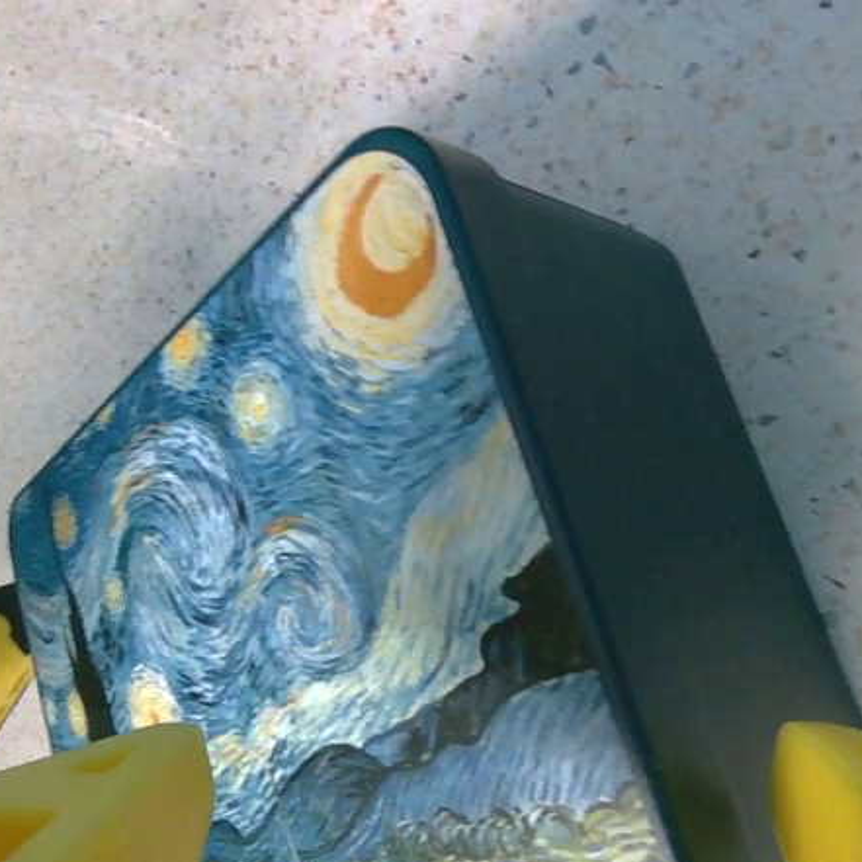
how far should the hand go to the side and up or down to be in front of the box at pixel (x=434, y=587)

0.7 centimetres left, 1.3 centimetres up.

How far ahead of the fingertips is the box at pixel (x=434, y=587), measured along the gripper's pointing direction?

1.9 centimetres.

